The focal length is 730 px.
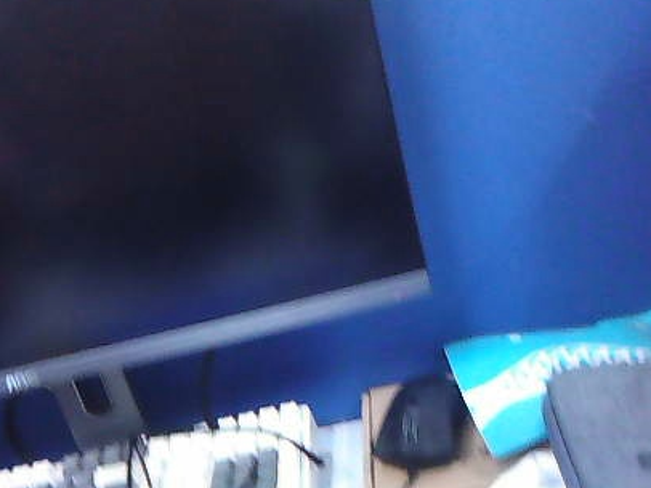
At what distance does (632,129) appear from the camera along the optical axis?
1.978 feet

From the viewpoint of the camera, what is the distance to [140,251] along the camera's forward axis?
0.507 metres

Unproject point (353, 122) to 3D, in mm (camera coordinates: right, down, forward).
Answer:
(18, -79, 482)

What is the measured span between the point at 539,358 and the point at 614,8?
0.278 metres

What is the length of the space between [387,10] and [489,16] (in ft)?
0.262

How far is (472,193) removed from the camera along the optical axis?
622 mm

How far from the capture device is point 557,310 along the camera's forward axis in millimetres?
657

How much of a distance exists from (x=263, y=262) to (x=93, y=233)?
11.7 centimetres

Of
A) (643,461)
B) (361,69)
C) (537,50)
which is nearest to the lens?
(643,461)

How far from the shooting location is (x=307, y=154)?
1.601 feet

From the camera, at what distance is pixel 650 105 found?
0.596 meters

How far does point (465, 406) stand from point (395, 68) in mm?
274

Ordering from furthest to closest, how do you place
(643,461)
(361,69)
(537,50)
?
(537,50)
(361,69)
(643,461)

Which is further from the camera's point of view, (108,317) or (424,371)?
(424,371)

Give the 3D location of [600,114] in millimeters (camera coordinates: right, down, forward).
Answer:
(225, -105, 599)

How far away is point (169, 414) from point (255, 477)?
155 mm

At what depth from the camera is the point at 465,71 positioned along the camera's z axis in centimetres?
58.8

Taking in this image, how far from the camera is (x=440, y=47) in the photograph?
0.583 meters

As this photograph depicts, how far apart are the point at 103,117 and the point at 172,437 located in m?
0.303

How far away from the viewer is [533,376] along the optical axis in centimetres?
55.8

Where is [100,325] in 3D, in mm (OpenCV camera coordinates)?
(-162, 58, 525)

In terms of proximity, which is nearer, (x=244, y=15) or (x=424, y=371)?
(x=244, y=15)
